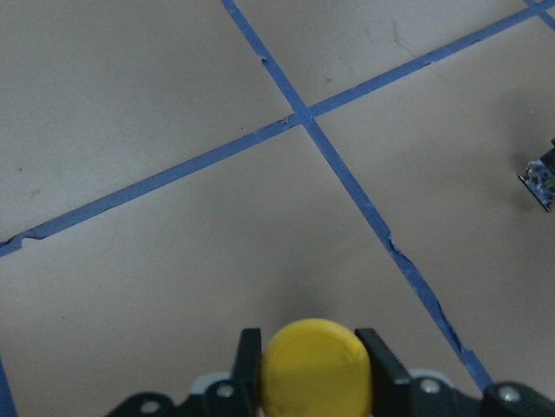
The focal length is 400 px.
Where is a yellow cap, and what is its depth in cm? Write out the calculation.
Pixel: (315, 367)
Edge pixels: (261, 367), (369, 367)
Size in the image = 369 − 261 = 108 px
Physical size ≈ 3.6 cm
Depth = focal length × physical size / size in the image = 400 × 3.6 / 108 = 13.3 cm
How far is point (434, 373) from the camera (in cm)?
23.3
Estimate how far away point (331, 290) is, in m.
0.249
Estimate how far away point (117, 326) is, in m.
0.236
